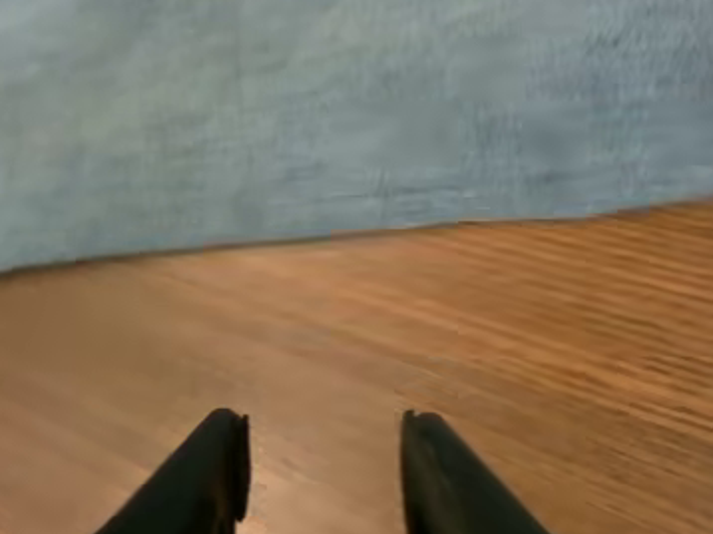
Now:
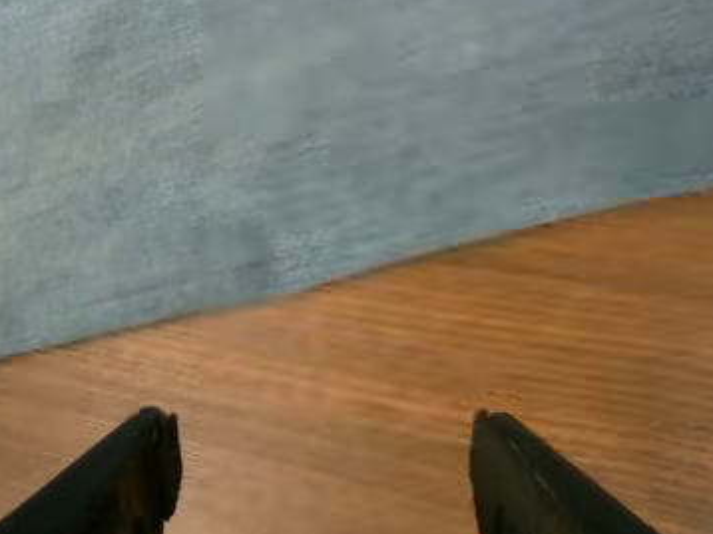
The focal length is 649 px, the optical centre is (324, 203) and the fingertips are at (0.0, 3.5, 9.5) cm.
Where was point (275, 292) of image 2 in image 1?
[568, 213]
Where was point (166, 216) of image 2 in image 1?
[450, 111]
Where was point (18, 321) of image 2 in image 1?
[260, 209]
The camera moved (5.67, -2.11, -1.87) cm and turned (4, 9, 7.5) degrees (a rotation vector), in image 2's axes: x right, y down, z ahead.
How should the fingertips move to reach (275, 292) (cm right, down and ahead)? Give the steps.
Same point in image 1: (568, 213)
Lens distortion: small
Without the rotation = (568, 213) rotated by (-4, -9, -7.5) degrees = (460, 233)
Parallax in x = 460 - 275 = 185 px
Pixels from centre = 460 - 324 = 136 px
Depth = (focal length * move right - pixels from centre * move ahead) / parallax = (649 * 5.67 - 136 * (-1.87)) / 185 = (3679.83 - (-254.32)) / 185 = 3934.15 / 185 = 21.3 cm
Right of the camera = (x - centre x) * depth / focal length = (275 - 324) * 21.3 / 649 = -1.6 cm
Down from the camera = (y - centre y) * depth / focal length = (292 - 203) * 21.3 / 649 = 2.9 cm
From the fingertips = (right, down, depth) - fingertips = (-1.6, 2.9, 21.3) - (0.0, 3.5, 9.5) = (-1.6, -0.6, 11.8) cm
Is that point where the fingertips would close? no
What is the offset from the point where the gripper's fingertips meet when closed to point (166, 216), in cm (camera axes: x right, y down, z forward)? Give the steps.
Same point in image 1: (450, 111)
Lens distortion: small
Without the rotation = (450, 111) rotated by (-4, -9, -7.5) degrees = (336, 149)
Parallax in x = 336 - 166 = 170 px
Pixels from centre = 336 - 324 = 12 px
Depth = (focal length * move right - pixels from centre * move ahead) / parallax = (649 * 5.67 - 12 * (-1.87)) / 170 = (3679.83 - (-22.44)) / 170 = 3702.27 / 170 = 21.8 cm
Right of the camera = (x - centre x) * depth / focal length = (166 - 324) * 21.8 / 649 = -5.3 cm
Down from the camera = (y - centre y) * depth / focal length = (216 - 203) * 21.8 / 649 = 0.4 cm
From the fingertips = (right, down, depth) - fingertips = (-5.3, 0.4, 21.8) - (0.0, 3.5, 9.5) = (-5.3, -3.1, 12.3) cm
Is that point where the fingertips would close? no
